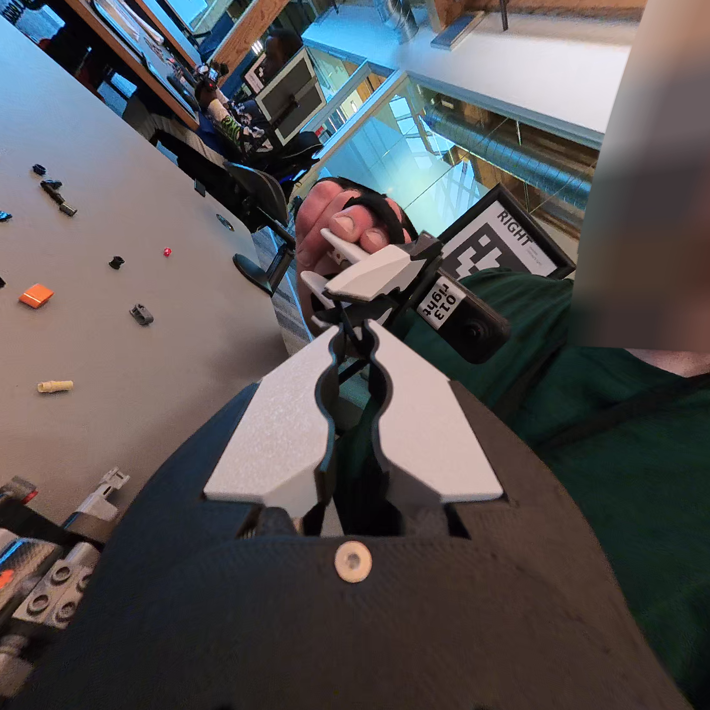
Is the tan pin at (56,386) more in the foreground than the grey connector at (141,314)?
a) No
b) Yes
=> b)
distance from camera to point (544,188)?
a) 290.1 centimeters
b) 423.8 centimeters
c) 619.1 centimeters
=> a)
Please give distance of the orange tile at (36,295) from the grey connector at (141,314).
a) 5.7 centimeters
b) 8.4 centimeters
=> a)
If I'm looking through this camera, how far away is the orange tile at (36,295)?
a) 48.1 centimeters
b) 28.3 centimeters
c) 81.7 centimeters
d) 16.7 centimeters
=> d)
